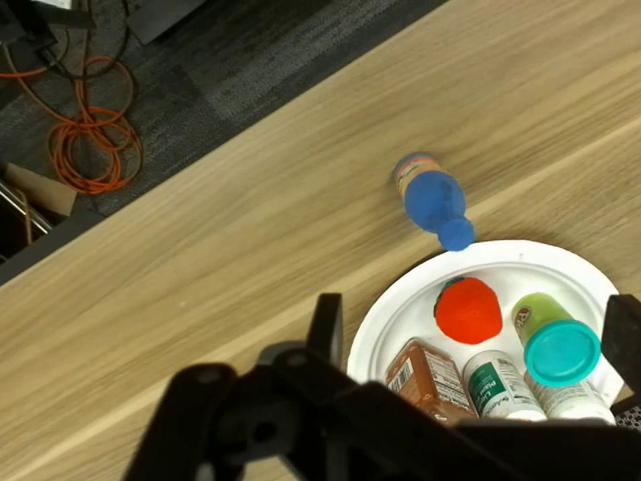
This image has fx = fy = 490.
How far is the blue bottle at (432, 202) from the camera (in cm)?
25.8
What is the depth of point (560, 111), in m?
0.320
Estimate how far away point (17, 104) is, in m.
1.301
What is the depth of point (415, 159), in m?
0.300
